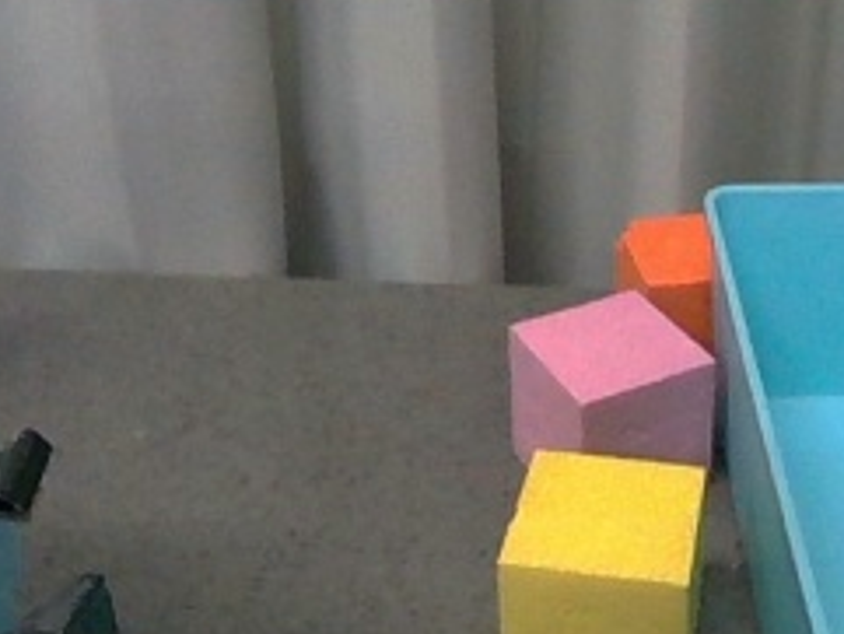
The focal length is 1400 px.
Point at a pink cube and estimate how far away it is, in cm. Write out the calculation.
Pixel: (604, 380)
Endpoints: (513, 378), (712, 378)
Apparent span = 712 - 513 = 199 px
True span ≈ 7.7 cm
Distance from the camera = focal length · true span / apparent span = 1400 · 7.7 / 199 = 54.2 cm
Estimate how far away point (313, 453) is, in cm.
58.3
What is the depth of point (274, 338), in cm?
66.0
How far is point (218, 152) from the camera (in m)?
0.683
